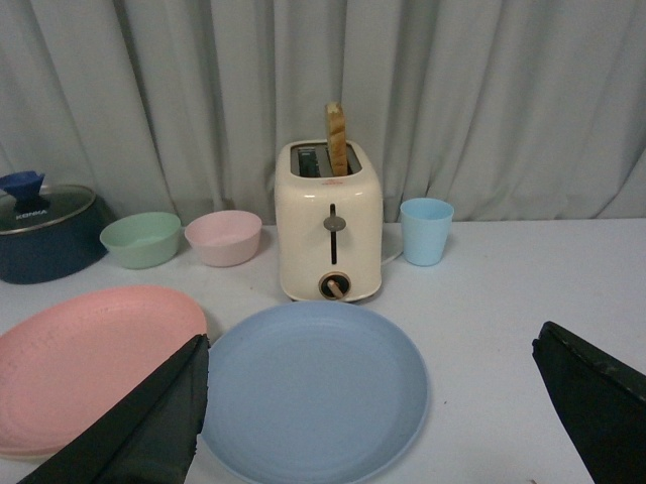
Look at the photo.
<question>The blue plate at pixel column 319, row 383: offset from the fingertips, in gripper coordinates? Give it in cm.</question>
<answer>Left: 1.3 centimetres, down: 25.8 centimetres, forward: 21.0 centimetres</answer>
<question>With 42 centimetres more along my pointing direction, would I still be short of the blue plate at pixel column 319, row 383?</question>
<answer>No</answer>
